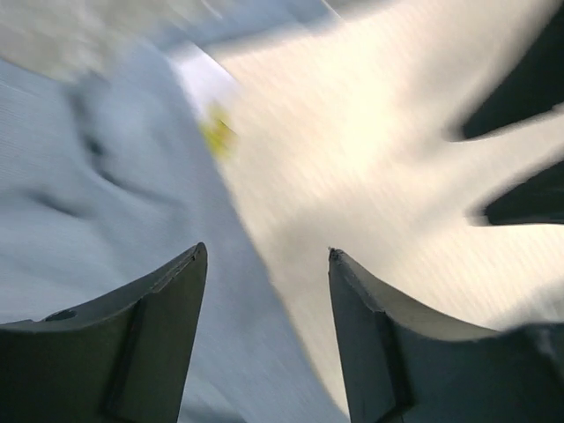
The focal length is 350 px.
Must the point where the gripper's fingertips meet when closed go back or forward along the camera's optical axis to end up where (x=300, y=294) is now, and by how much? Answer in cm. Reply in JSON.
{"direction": "forward", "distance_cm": 12.3}

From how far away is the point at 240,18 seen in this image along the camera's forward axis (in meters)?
0.363

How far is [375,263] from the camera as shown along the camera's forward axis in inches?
11.50

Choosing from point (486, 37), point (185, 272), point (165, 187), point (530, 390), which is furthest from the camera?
point (486, 37)

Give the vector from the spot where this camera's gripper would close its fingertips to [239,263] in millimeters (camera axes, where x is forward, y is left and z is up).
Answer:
(112, 25, -20)

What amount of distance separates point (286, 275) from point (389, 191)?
0.114 m

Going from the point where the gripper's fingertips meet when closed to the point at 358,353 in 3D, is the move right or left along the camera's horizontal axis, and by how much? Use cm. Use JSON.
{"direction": "right", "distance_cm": 2.7}

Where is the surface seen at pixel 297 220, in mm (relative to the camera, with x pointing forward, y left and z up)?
(277, -13, -6)

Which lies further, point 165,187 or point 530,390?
point 165,187

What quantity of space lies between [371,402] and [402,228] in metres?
0.235

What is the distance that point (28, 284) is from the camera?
1.130 feet

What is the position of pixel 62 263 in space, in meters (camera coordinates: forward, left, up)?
(0.345, 0.221, -0.051)

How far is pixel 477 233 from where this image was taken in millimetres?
308

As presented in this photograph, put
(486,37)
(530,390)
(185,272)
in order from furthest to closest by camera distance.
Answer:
(486,37) > (185,272) > (530,390)

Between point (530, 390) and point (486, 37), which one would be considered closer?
point (530, 390)

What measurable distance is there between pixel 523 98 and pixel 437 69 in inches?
5.90

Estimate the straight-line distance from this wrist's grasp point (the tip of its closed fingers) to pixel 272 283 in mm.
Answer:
124

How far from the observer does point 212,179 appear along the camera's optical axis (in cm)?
26.5

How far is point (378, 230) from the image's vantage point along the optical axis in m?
0.294

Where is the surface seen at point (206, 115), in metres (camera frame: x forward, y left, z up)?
(0.270, 0.058, 0.077)

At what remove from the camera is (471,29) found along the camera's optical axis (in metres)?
0.323

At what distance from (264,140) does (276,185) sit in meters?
0.037

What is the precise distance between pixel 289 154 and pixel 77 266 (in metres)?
0.243

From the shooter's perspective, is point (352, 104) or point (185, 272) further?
point (352, 104)

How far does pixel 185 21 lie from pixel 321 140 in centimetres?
22.2

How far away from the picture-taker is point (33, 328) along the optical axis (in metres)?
0.060

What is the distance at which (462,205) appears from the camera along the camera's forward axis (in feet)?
1.011
